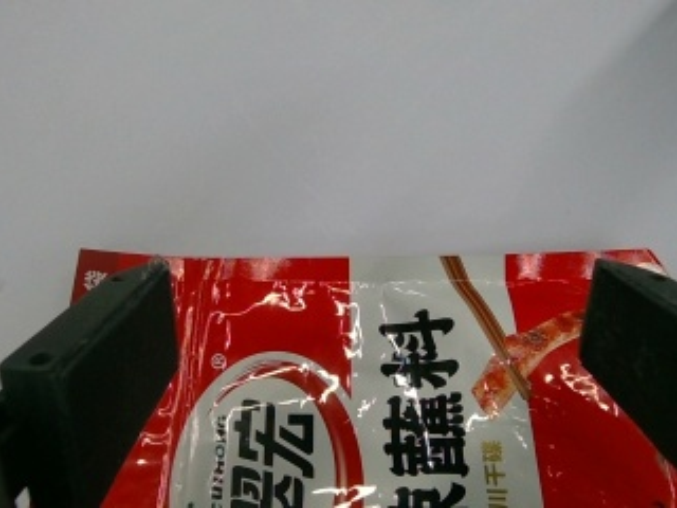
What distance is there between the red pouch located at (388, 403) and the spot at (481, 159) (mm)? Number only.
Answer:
116
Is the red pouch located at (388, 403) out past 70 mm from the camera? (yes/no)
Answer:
yes
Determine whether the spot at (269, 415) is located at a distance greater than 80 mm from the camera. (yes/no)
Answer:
yes
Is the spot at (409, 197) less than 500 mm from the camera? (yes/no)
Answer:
yes
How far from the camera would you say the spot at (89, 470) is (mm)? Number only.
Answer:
65
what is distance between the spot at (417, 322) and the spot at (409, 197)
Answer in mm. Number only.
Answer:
60
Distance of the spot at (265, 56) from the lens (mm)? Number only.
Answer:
243
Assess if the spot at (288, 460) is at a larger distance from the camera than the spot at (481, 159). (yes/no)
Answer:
no
